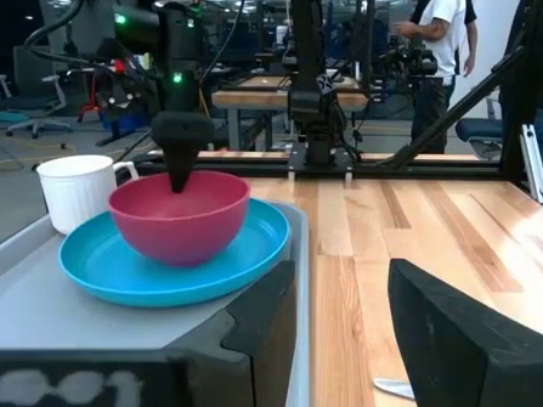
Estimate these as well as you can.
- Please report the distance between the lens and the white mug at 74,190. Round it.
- Approx. 0.54 m
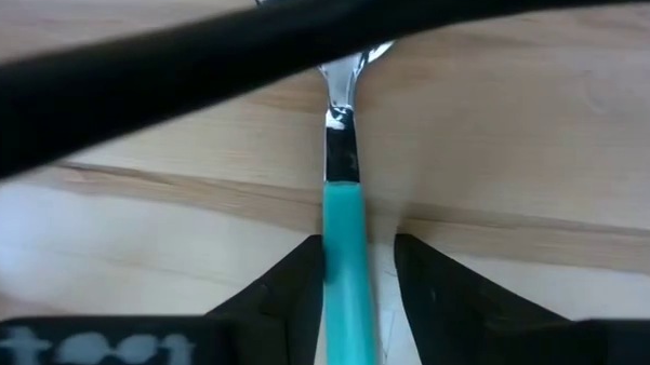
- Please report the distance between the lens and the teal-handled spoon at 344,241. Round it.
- Approx. 0.11 m
